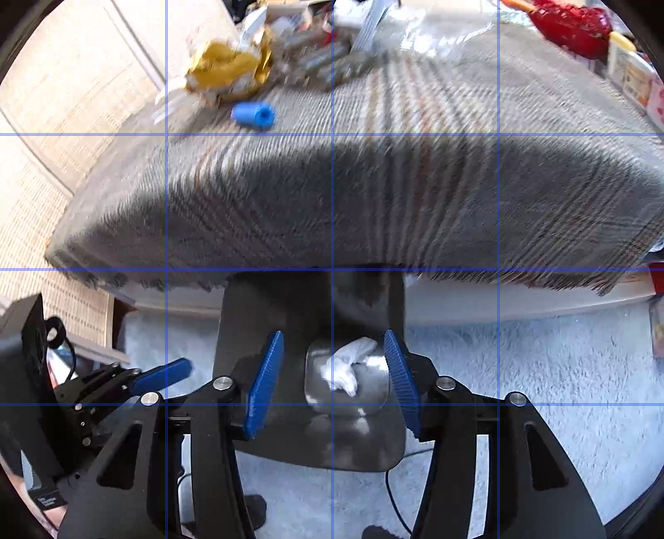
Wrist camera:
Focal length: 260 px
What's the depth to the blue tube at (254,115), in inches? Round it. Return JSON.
{"value_in": 4}

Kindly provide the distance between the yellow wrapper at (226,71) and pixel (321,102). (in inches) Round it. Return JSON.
{"value_in": 3}

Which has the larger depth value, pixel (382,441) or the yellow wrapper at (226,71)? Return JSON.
{"value": "pixel (382,441)"}

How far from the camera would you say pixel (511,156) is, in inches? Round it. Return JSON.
{"value_in": 3}

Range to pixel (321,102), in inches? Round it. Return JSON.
{"value_in": 5}

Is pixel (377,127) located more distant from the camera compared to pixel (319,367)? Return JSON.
{"value": false}

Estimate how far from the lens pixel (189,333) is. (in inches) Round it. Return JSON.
{"value_in": 21}

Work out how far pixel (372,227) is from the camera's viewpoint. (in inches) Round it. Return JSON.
{"value_in": 6}

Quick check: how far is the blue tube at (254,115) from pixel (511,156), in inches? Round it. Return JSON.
{"value_in": 5}

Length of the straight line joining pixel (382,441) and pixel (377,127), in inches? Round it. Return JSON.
{"value_in": 9}

